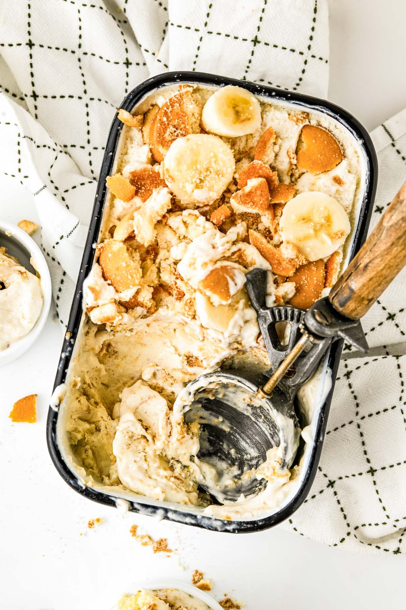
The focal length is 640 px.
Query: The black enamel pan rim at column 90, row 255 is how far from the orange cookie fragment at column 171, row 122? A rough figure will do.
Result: 0.07m.
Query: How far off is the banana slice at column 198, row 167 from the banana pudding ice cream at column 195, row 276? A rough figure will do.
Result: 0.05m.
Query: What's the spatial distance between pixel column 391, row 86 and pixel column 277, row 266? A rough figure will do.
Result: 0.14m.
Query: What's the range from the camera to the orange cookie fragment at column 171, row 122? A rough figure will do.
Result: 0.28m.
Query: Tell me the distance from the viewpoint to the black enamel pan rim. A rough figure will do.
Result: 0.28m.
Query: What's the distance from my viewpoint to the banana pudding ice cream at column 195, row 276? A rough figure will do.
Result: 0.28m.
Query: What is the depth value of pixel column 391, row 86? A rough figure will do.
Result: 0.35m.
